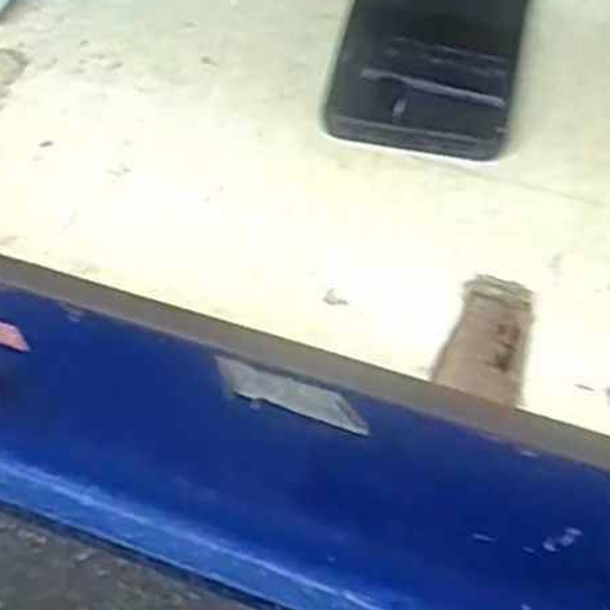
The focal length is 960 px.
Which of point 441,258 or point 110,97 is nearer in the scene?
point 441,258

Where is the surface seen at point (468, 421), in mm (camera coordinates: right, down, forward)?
(52, 37, 308)

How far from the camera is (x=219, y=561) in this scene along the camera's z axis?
0.488 m

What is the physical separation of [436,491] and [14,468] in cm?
25.6

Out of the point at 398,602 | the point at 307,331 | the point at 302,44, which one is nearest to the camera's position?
the point at 307,331

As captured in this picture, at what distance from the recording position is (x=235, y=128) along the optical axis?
398mm

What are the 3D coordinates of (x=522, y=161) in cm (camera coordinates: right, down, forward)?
(8.7, -5.7, 38.2)

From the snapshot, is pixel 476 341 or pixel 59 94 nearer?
pixel 476 341

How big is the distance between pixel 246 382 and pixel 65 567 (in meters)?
0.310

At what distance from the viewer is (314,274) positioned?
35.5cm

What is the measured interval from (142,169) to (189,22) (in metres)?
0.091

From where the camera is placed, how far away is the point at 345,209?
0.372 m

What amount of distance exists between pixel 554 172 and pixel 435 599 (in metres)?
0.211

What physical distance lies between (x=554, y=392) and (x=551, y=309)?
35 mm

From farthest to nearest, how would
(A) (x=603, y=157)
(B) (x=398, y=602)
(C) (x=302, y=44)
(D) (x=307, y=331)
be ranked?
1. (B) (x=398, y=602)
2. (C) (x=302, y=44)
3. (A) (x=603, y=157)
4. (D) (x=307, y=331)

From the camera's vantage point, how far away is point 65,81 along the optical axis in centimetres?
41.4

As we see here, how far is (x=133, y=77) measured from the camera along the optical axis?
414 millimetres

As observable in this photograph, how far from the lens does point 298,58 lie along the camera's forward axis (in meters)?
0.421

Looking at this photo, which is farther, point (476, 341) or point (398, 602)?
point (398, 602)

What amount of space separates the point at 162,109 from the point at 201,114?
0.017m

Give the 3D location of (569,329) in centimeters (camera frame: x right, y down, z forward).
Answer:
(9.3, 0.8, 34.0)

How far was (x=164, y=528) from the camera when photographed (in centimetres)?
49.6

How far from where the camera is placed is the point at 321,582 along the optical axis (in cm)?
47.3
